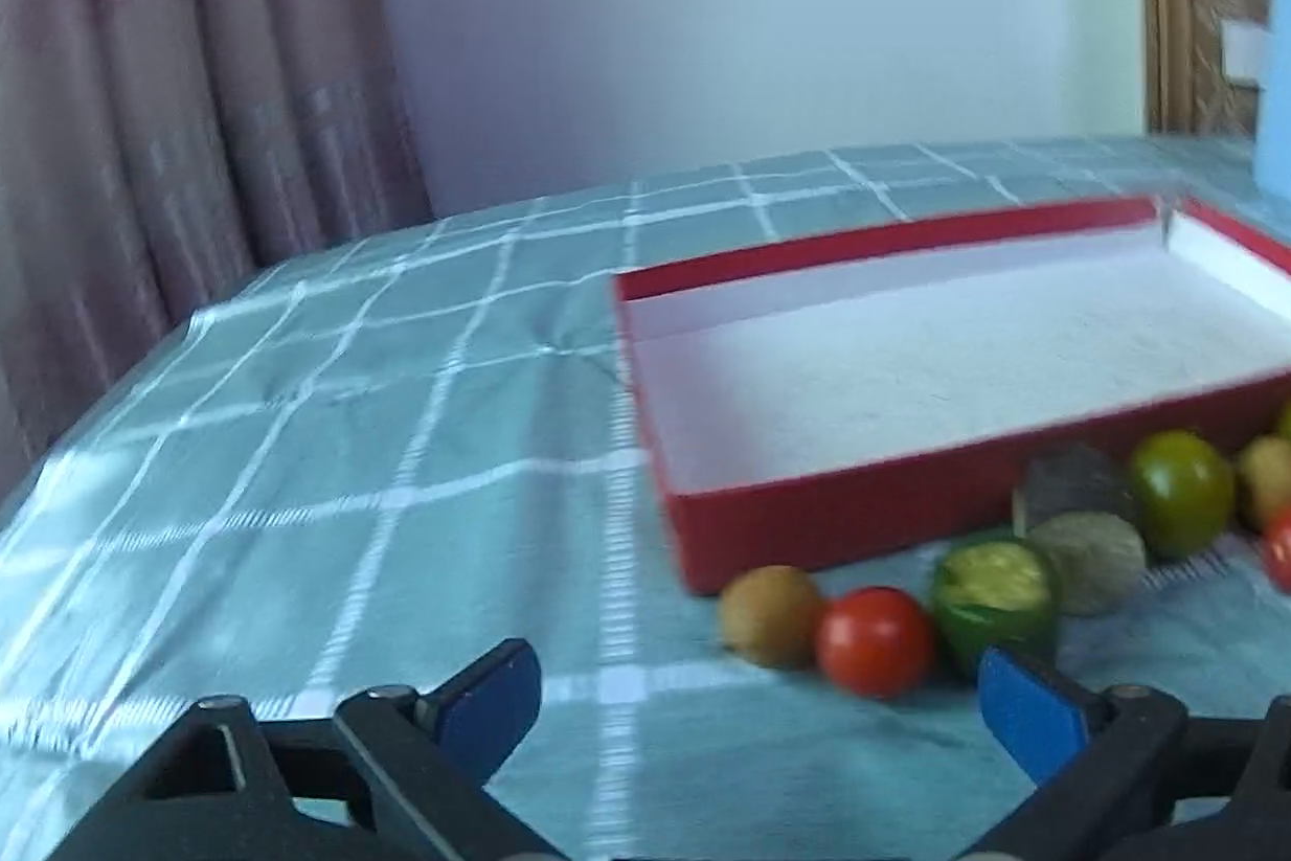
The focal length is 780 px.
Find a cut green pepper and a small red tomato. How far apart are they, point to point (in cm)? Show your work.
Cut green pepper: at (995, 593), depth ≈ 16.5 cm
Small red tomato: at (874, 640), depth ≈ 16.4 cm
Offset across the image ≈ 2.9 cm
Depth offset = 16.5 - 16.4 = 0.1 cm
Distance = √(offset across the image² + depth offset²) = √(2.9² + 0.1²) = 2.9 cm
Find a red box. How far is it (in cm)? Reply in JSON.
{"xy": [844, 395], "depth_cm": 29.7}
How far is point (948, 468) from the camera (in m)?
0.207
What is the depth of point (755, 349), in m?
0.339
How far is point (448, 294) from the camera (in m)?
0.459
